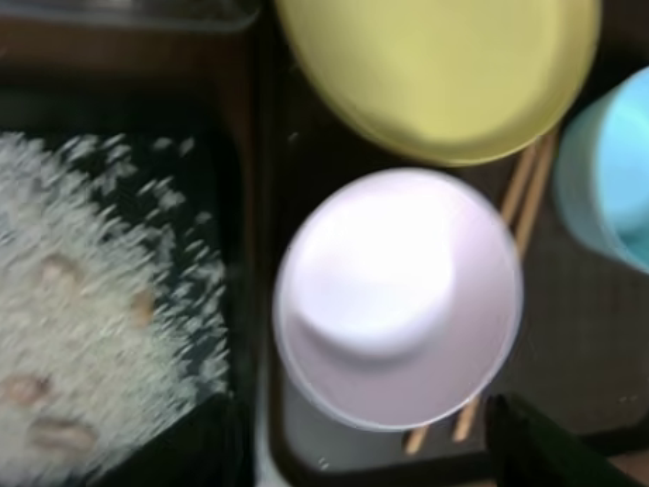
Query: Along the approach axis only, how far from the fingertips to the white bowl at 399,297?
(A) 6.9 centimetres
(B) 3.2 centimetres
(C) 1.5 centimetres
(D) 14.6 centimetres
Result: D
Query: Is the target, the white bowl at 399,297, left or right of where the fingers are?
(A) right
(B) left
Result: A
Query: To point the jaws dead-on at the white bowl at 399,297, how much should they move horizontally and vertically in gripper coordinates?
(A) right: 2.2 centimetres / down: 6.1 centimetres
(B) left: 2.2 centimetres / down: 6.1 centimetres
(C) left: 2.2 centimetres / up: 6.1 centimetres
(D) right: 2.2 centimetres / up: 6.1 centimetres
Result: A
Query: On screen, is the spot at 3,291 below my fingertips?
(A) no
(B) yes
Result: A
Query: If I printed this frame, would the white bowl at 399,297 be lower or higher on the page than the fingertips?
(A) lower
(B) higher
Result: B
